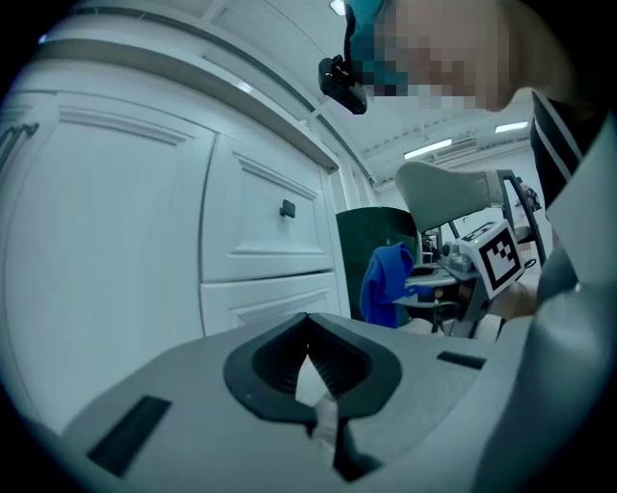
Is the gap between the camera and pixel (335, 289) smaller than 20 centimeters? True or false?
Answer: false
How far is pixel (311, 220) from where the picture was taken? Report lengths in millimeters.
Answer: roughly 344 millimeters
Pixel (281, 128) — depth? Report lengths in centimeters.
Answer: roughly 28.7 centimeters
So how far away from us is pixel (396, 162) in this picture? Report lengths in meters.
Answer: roughly 3.007 meters
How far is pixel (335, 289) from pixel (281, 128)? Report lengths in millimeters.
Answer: roughly 418 millimeters
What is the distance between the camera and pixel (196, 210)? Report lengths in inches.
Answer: roughly 6.0 inches
